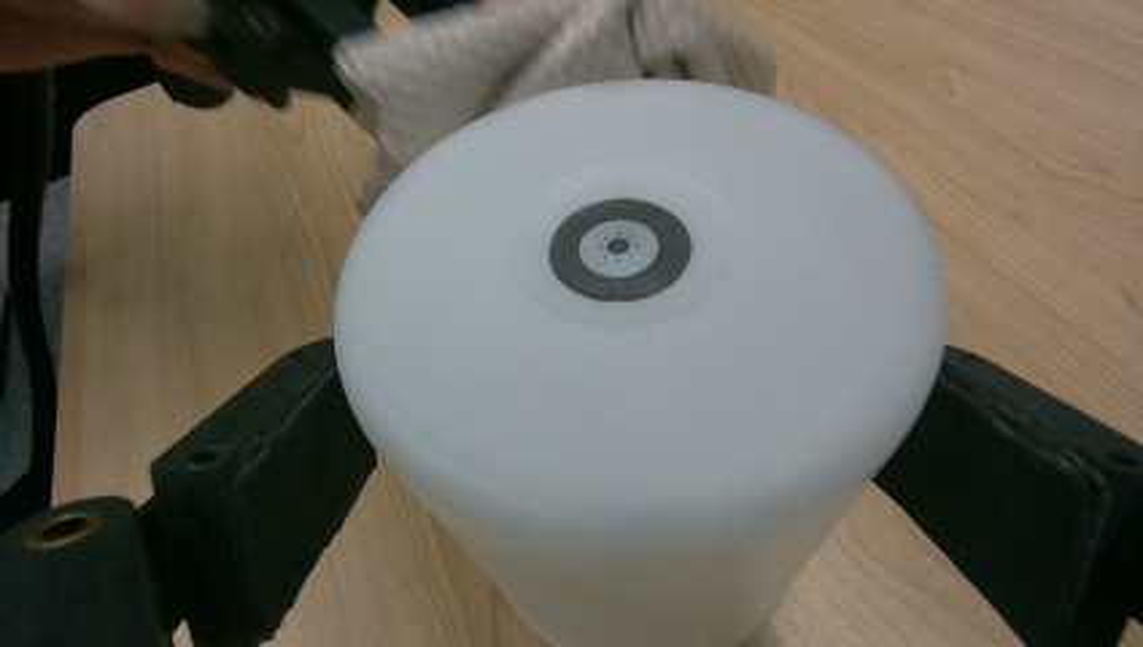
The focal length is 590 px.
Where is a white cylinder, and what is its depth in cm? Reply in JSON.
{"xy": [640, 332], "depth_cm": 6.2}
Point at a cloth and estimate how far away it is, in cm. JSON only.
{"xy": [486, 55], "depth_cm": 11.7}
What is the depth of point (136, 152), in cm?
34.6
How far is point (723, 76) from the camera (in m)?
0.128
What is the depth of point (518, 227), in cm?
7.3
